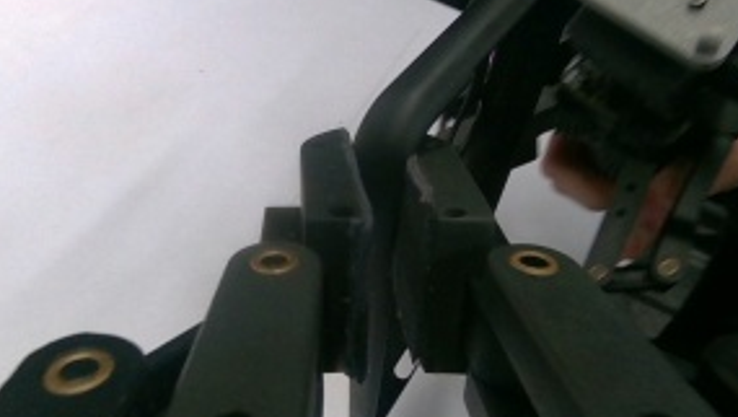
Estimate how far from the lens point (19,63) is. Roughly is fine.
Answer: Approx. 370 millimeters
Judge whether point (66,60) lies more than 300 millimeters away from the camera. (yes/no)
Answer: Yes
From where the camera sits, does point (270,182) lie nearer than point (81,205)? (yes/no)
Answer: No
